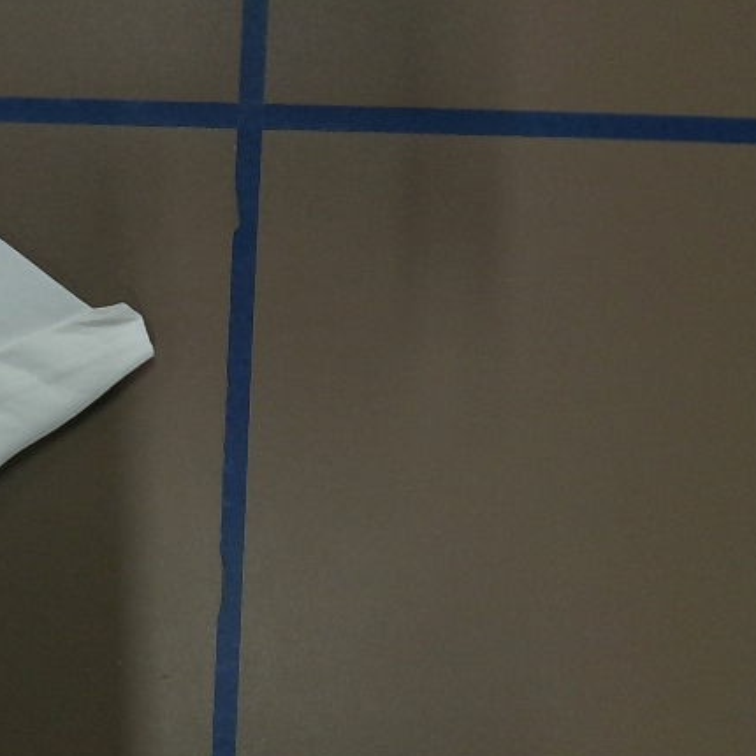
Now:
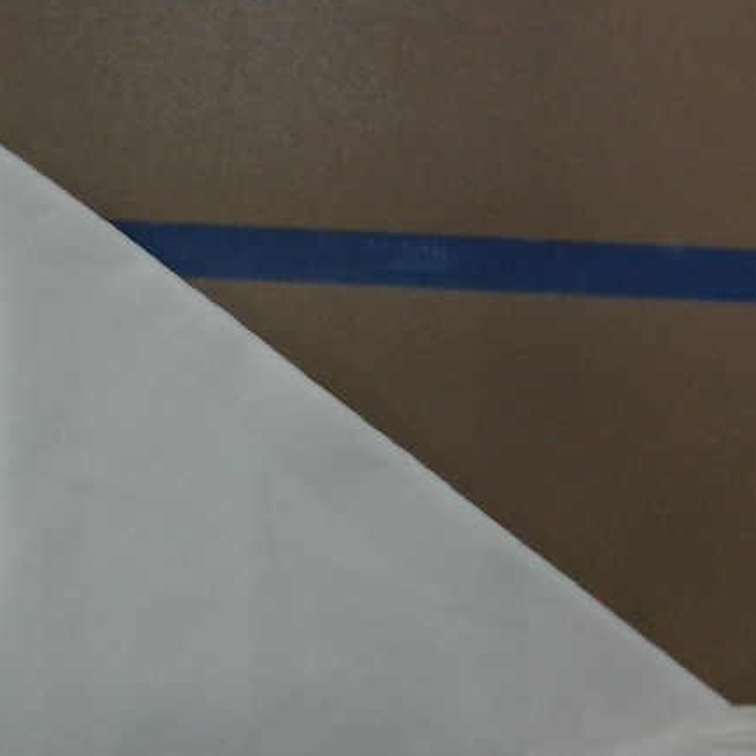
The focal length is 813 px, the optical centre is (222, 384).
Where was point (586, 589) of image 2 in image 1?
[21, 254]
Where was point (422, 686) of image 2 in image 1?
out of view
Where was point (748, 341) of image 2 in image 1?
[93, 138]
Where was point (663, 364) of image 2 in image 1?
[54, 149]
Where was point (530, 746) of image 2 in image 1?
out of view
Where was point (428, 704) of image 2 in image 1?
out of view
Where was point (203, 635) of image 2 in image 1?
out of view
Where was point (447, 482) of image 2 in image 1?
out of view
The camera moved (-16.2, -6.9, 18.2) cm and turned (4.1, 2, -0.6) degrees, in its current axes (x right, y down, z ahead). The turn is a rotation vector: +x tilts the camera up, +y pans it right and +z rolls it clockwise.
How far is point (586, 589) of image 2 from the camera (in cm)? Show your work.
Same point in image 1: (21, 254)
Lens distortion: small
With the camera's turn undone = (21, 254) rotated by (-4.1, -2, 0.6) degrees = (-6, 310)
Disparity in x = -6 − 586 = -592 px
Pixels from centre = -6 − 222 = -228 px
Depth = (focal length × move right − pixels from centre × move ahead) / disparity = (813 × (-16.2) − (-228) × 18.2) / (-592) = (-13170.6 − (-4149.6)) / (-592) = -9021 / (-592) = 15.2 cm
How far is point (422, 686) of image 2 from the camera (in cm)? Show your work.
Same point in image 1: out of view, so can't triangulate
Depth by eye ≈ 15.2 cm
